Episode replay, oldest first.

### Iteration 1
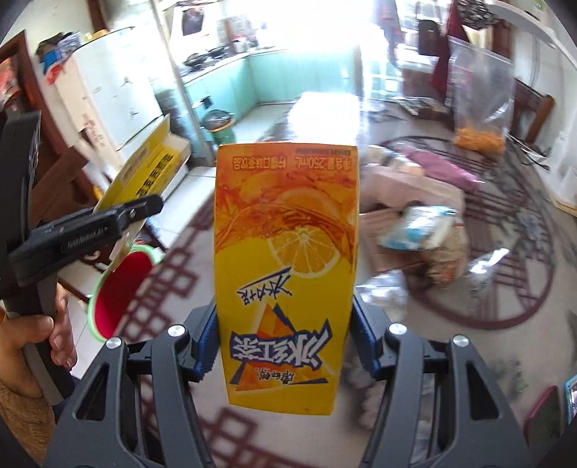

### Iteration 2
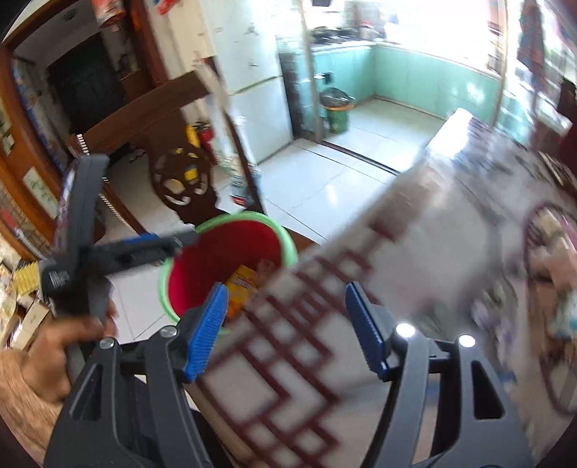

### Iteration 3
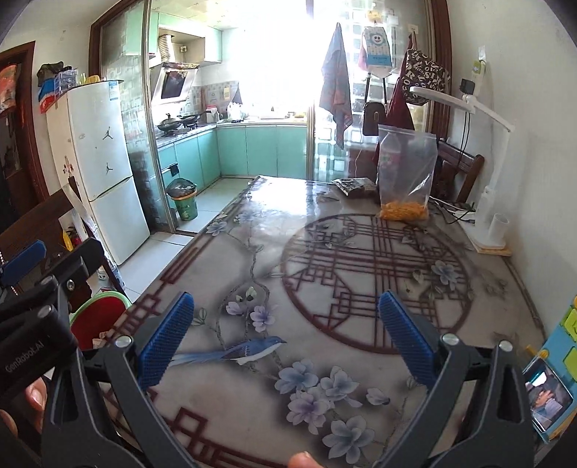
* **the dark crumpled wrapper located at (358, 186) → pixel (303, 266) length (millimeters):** 397
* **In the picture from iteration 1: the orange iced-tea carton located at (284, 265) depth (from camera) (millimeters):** 87
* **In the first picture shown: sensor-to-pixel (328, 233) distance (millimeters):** 84
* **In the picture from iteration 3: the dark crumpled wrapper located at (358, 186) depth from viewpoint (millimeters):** 718
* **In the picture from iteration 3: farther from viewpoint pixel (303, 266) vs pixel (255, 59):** pixel (255, 59)
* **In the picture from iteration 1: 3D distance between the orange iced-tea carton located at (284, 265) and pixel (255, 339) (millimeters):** 36
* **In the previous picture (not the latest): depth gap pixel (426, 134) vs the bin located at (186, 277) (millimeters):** 1280
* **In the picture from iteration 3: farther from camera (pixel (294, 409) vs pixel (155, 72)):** pixel (155, 72)
